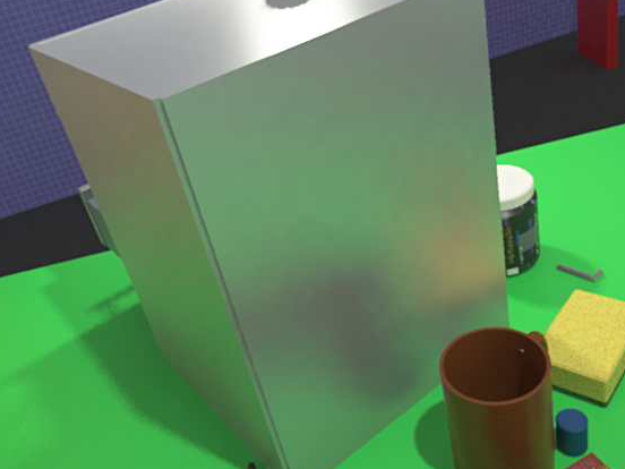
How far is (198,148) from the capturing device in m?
0.41

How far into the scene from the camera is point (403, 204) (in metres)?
0.53

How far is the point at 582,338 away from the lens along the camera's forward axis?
606 millimetres

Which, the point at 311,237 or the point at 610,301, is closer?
the point at 311,237

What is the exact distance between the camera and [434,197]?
0.55 m

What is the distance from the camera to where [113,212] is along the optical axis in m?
0.62

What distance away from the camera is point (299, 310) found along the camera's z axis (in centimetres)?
50.5

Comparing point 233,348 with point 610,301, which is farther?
point 610,301

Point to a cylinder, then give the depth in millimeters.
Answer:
[572, 432], 530 millimeters

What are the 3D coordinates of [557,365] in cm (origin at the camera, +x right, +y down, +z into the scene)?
(21.6, 11.5, 58.7)

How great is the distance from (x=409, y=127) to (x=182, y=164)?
7.28 inches

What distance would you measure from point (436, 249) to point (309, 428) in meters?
0.18

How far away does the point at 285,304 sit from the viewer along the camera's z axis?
19.48 inches

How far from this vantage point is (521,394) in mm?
561

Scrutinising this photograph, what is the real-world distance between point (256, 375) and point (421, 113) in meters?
0.23

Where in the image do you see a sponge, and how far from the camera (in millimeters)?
(593, 346), 595 millimeters

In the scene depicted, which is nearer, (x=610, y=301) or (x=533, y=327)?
(x=610, y=301)

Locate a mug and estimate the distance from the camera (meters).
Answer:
(499, 431), 0.484 meters

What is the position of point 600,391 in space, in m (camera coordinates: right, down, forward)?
(0.247, 0.134, 0.570)

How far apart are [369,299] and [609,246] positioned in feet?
1.21
